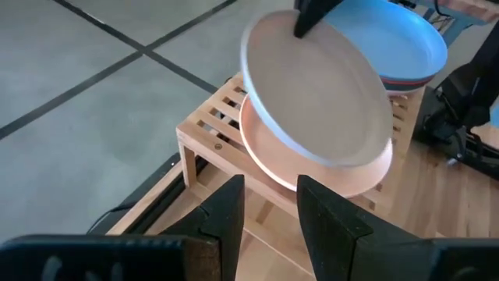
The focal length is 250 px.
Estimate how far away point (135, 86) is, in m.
1.702
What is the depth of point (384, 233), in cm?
6.0
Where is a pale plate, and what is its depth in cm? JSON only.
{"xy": [314, 86], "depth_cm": 28.8}
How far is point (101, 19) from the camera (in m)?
2.109
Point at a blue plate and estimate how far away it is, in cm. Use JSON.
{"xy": [401, 44], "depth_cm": 41.4}
